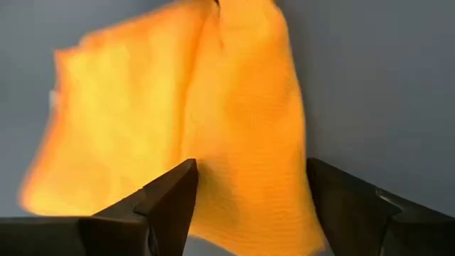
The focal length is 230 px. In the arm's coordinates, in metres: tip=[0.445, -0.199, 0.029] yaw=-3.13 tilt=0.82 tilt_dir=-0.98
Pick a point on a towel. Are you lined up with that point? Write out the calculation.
Towel: pixel (242, 128)
Where the gripper would land if lowered straight down: (250, 170)
Error right in the picture ≈ -0.002 m
Error up in the picture ≈ 0.019 m
Picture right, in the arm's axes = (cos(yaw), sin(yaw)) = (cos(-3.13), sin(-3.13)) = (-1.000, -0.012)
Picture up, in the arm's axes = (-sin(yaw), cos(yaw)) = (0.012, -1.000)
Move = error right × picture right + error up × picture up = -0.002 × (-1.000, -0.012) + 0.019 × (0.012, -1.000) = (0.002, -0.019) m
Target = tip + move = (0.445, -0.199) + (0.002, -0.019) = (0.447, -0.218) m
Length of the move = √(0.002² + (-0.019)²) = 0.019 m
Lined up (within 0.02 m)? 0.019 < 0.02, so yes
